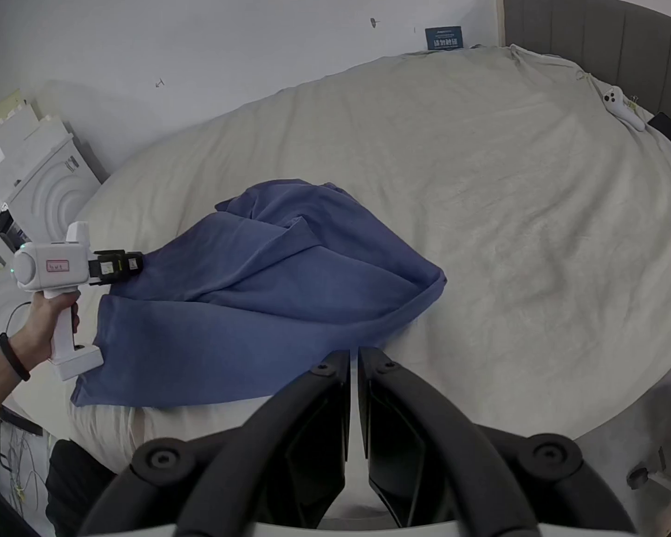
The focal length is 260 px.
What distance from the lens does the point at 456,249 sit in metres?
0.258

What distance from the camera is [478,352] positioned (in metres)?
0.195

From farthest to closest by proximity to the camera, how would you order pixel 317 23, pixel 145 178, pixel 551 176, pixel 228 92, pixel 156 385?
pixel 228 92 > pixel 317 23 > pixel 145 178 > pixel 551 176 > pixel 156 385

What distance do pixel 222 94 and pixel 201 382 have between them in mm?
1181

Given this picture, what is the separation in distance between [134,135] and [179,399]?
1422mm

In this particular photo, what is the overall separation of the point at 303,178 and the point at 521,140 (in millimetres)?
366

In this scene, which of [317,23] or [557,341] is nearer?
[557,341]

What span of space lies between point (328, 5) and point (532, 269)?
3.781ft

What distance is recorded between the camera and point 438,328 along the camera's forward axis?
0.219m

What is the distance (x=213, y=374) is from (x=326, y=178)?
30.6 centimetres

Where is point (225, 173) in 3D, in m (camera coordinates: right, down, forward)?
(-0.228, -0.187, 0.490)

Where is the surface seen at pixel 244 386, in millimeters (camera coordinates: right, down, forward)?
(-84, 110, 223)

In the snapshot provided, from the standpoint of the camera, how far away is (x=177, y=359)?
238 millimetres

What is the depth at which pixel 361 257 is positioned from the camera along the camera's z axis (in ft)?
0.829

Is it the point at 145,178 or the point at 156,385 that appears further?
the point at 145,178

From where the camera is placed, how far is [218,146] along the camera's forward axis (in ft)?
2.022

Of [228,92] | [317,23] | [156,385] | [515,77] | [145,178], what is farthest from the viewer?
[228,92]

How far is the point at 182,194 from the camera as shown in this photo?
1.640ft

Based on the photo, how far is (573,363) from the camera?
0.154 m

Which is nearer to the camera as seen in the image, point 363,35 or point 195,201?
point 195,201

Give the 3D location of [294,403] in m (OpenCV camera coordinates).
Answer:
(-0.013, 0.041, 0.073)

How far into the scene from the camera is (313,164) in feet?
1.375

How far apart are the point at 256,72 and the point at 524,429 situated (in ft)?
4.251
